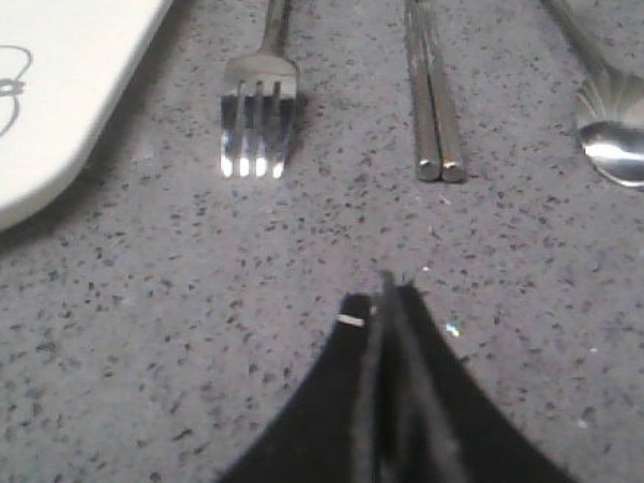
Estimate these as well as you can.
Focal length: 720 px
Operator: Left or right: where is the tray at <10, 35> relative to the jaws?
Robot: left
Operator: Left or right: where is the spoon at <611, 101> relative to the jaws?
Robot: right
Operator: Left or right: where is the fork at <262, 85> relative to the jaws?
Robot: left
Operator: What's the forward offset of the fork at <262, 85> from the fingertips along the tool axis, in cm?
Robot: 12.1 centimeters
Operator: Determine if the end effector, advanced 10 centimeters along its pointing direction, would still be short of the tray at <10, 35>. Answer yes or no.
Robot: yes
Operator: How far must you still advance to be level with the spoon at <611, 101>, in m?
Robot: 0.145 meters
